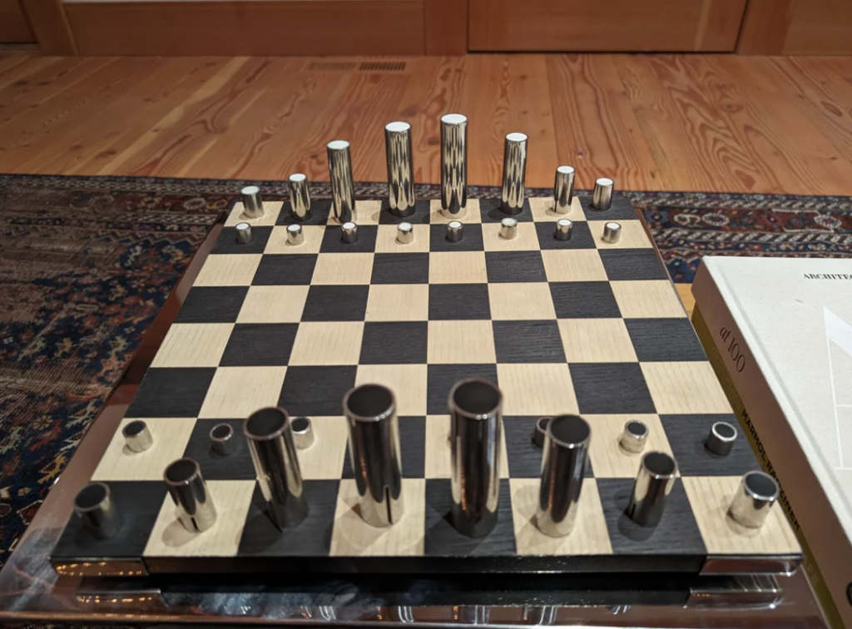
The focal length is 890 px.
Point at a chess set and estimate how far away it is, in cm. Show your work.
Pixel: (429, 395)
Edge pixels: (133, 400), (720, 390)
Apparent span = √((720 − 133)² + (400 − 390)²) = 587 px
Actual span ≈ 40.0 cm
Depth = focal length × actual span / apparent span = 890 × 40.0 / 587 = 60.6 cm
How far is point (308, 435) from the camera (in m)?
0.587
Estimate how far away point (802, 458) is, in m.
0.624
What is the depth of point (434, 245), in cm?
79.1
